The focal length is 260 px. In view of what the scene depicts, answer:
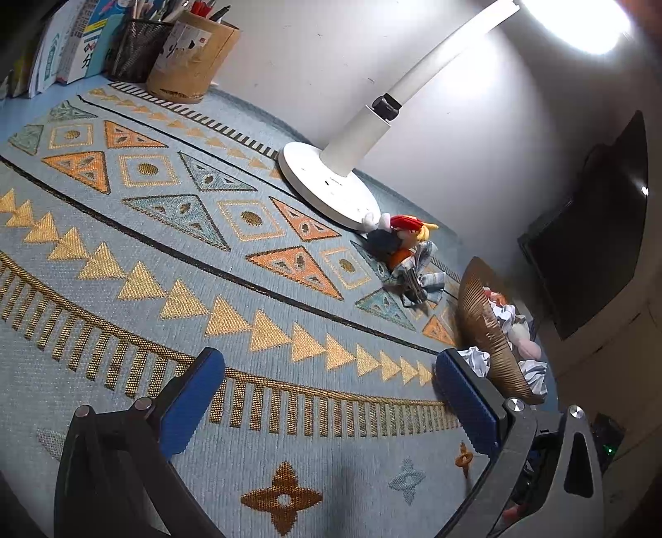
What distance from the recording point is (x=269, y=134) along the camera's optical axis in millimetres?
317

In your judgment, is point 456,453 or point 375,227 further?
point 375,227

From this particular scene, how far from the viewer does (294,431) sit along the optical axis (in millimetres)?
120

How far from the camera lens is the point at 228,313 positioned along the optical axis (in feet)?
0.454

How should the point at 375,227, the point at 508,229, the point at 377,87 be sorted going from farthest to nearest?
the point at 508,229 → the point at 377,87 → the point at 375,227

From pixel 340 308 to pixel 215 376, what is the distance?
125 millimetres

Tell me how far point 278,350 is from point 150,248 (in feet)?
0.329

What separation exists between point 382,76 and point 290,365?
0.394 meters

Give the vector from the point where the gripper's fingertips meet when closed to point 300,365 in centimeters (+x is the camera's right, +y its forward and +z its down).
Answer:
(-1.7, 1.8, 2.0)

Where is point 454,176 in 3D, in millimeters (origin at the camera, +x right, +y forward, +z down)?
(238, 412, -189)

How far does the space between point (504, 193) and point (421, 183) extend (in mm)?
210

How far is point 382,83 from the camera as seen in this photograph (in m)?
0.296

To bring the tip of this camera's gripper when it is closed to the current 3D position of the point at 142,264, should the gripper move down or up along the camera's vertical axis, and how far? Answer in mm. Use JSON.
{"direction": "up", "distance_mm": 42}

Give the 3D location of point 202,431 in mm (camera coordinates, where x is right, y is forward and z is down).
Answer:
(-58, 91, 72)

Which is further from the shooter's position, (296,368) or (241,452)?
(296,368)

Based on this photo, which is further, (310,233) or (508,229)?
(508,229)

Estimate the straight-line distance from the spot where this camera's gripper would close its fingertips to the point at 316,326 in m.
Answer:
0.046

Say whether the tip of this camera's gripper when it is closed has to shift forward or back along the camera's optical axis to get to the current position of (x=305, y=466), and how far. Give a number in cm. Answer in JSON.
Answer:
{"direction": "back", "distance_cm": 2.1}

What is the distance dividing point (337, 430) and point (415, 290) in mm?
179

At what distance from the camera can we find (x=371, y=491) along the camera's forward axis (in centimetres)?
11.7

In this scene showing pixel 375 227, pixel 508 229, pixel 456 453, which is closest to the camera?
pixel 456 453

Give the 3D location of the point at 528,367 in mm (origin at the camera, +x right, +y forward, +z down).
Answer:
(273, 250, 124)

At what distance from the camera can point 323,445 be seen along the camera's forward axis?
0.405 ft

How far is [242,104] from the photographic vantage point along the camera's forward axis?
30.7 cm

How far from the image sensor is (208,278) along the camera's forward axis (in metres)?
0.143

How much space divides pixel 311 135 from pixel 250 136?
11.5cm

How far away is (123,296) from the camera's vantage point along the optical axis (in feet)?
0.328
